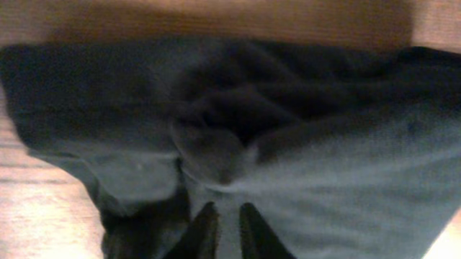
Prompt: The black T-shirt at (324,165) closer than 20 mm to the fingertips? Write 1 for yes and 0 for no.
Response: 0

